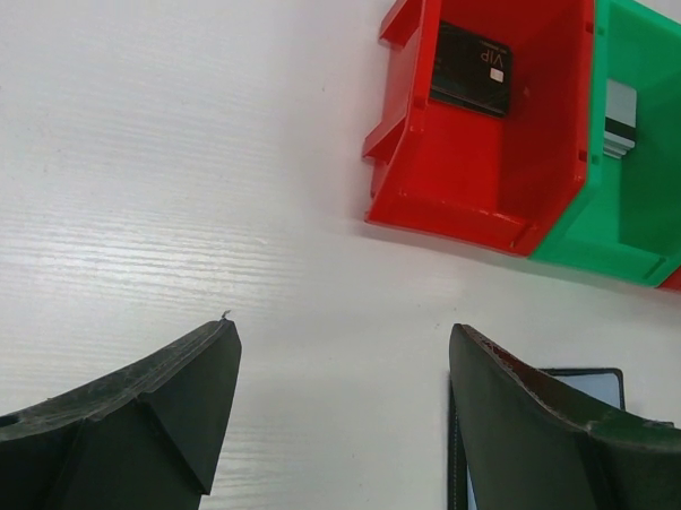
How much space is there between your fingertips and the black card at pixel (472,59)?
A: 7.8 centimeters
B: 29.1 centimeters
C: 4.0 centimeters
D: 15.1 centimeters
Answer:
B
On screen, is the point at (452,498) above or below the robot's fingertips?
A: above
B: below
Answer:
B
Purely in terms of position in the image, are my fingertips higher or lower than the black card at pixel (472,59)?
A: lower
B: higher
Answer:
A
